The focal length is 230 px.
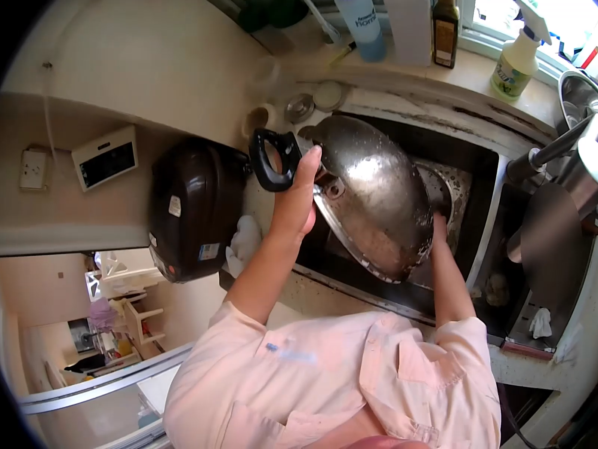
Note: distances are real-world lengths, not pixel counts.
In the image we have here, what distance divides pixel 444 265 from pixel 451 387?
25.9cm

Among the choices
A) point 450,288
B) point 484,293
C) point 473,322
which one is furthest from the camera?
point 484,293

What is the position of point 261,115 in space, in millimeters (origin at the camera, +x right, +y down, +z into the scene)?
(-94, -256, 497)

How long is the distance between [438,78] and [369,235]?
0.37m

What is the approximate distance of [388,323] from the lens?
36.1 centimetres

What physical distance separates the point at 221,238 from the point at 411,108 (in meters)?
0.55

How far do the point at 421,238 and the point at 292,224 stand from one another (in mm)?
198

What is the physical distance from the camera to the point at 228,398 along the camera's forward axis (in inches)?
6.49

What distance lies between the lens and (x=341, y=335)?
292 mm

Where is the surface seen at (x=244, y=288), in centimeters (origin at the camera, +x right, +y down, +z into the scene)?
(-7.9, 9.1, 31.6)

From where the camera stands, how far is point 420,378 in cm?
19.3

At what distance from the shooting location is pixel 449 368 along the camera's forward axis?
0.20 meters

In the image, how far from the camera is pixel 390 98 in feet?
1.45

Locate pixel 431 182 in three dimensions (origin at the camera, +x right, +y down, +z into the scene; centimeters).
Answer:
(35.6, -11.5, 54.0)

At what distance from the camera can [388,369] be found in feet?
0.71

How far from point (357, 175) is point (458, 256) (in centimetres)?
46.3

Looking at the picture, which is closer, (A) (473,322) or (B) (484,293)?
(A) (473,322)

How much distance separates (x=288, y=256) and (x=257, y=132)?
0.15 meters

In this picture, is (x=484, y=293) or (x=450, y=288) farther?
(x=484, y=293)

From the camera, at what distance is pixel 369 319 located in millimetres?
342

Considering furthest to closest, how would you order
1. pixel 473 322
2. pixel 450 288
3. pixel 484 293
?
pixel 484 293, pixel 450 288, pixel 473 322

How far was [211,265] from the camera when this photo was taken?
556mm

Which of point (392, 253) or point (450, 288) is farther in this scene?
point (450, 288)
